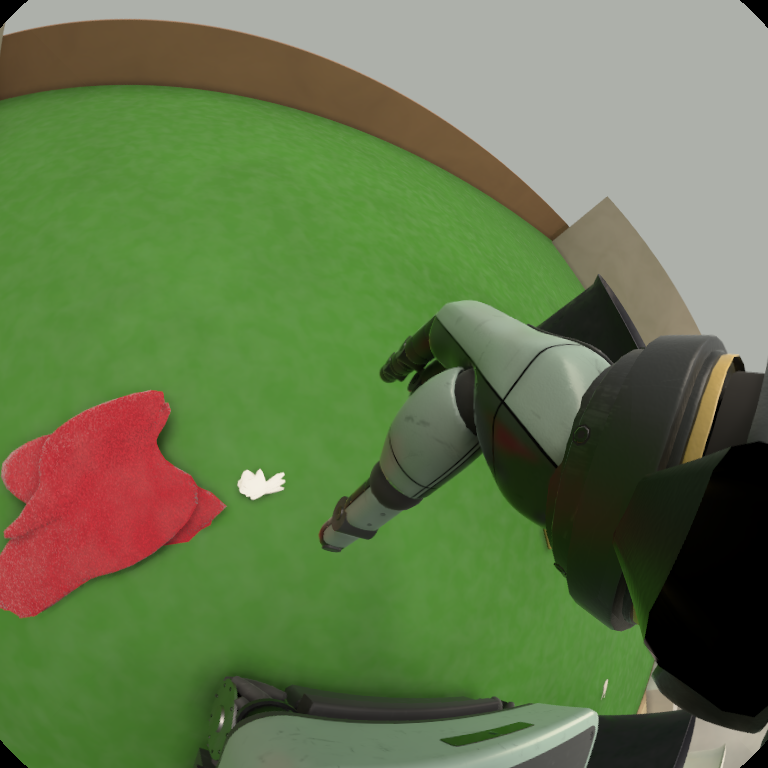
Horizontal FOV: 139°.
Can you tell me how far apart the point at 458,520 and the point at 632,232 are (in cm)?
391.0

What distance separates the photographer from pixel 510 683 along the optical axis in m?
0.415

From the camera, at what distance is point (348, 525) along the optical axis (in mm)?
125

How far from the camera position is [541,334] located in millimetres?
80

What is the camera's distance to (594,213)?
2827mm

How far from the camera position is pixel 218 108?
786mm

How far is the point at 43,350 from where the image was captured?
262mm

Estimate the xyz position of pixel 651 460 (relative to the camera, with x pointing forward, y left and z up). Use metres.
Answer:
(0.031, -0.037, -0.010)

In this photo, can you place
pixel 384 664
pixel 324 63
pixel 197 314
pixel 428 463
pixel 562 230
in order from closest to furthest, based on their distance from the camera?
pixel 428 463 < pixel 384 664 < pixel 197 314 < pixel 324 63 < pixel 562 230

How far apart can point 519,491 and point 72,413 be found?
0.487 m

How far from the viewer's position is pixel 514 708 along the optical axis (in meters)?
0.250

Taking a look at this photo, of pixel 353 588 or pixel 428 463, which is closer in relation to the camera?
pixel 428 463

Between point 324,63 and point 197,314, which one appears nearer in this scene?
point 197,314

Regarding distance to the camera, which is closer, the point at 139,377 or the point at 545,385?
the point at 545,385

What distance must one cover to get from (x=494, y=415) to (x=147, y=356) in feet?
1.569

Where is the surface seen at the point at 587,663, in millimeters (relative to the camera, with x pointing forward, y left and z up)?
(548, -626, -860)

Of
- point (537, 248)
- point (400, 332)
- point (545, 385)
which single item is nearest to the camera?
point (545, 385)

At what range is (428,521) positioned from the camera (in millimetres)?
516

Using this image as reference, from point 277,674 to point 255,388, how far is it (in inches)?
16.40

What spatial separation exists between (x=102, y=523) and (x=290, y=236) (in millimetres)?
663

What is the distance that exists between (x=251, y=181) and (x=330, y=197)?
0.828 ft

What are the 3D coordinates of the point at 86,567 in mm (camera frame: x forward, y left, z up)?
(201, 341, -211)

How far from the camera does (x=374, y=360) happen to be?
0.621m
